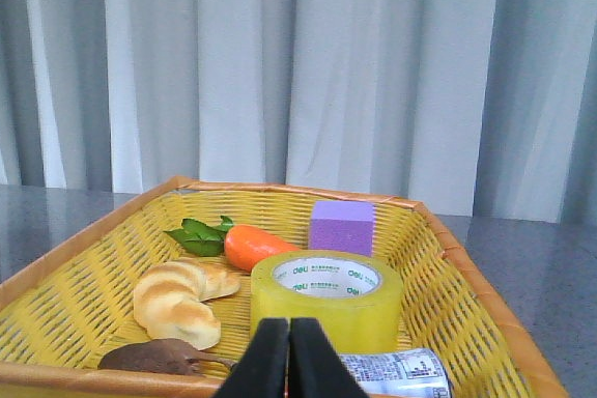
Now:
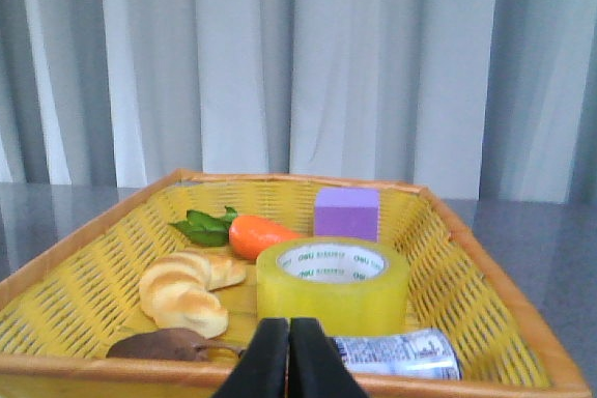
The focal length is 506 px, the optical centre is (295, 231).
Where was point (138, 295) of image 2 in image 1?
[131, 304]
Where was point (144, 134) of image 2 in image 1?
[142, 139]
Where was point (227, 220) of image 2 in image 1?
[223, 230]
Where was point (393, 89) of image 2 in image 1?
[391, 104]
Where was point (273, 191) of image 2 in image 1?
[269, 201]
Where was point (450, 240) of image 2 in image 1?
[443, 258]
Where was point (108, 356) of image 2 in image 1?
[100, 366]
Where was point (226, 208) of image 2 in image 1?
[222, 218]
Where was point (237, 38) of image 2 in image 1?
[238, 49]
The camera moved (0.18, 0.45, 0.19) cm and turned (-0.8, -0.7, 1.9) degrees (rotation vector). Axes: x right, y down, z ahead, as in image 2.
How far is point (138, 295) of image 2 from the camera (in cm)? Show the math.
In image 1: (131, 304)
Lens distortion: small
Without the rotation = (131, 304) rotated by (0.8, 0.7, -1.9) degrees = (140, 302)
Parallax in y = 302 − 295 = 7 px, too small to triangulate
Depth ≈ 38.7 cm
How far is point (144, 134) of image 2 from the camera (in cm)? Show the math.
In image 1: (142, 139)
Lens distortion: small
Without the rotation = (142, 139) rotated by (0.8, 0.7, -1.9) degrees = (145, 137)
Parallax in y = 137 − 134 = 3 px, too small to triangulate
Depth ≈ 75.6 cm
